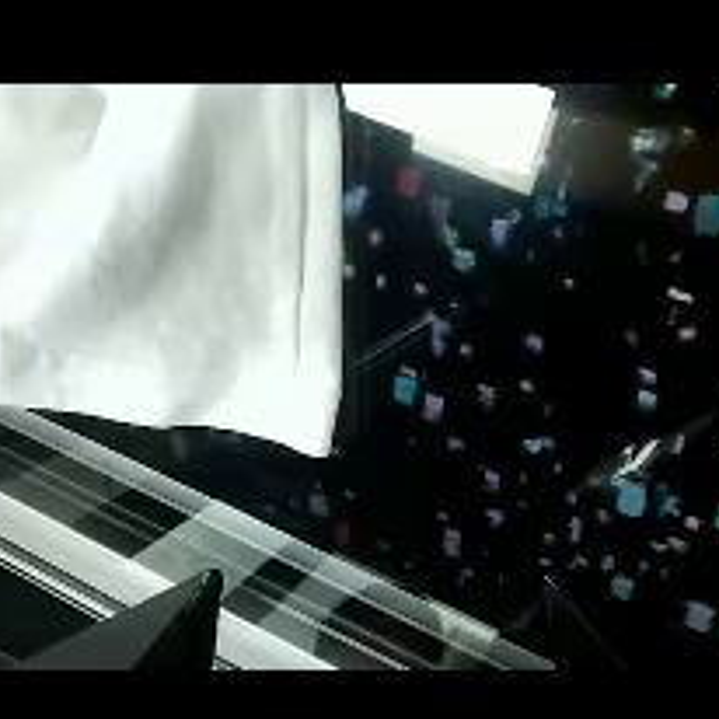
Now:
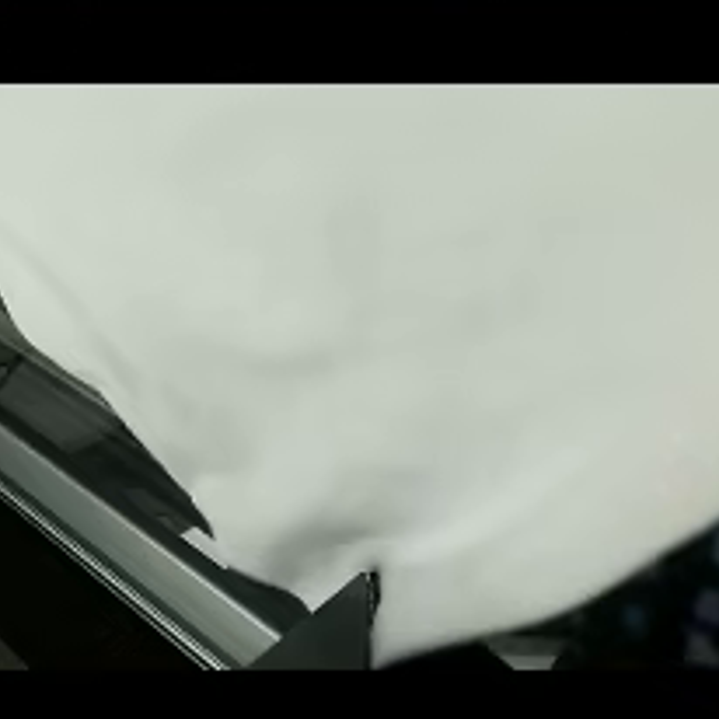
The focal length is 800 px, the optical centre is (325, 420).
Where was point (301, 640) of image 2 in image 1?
on the gripper
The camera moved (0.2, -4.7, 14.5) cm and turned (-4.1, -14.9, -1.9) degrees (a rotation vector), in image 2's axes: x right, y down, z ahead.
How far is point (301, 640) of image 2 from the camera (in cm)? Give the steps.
In image 1: it moves with the camera, so can't triangulate
Depth by eye ≈ 12.4 cm
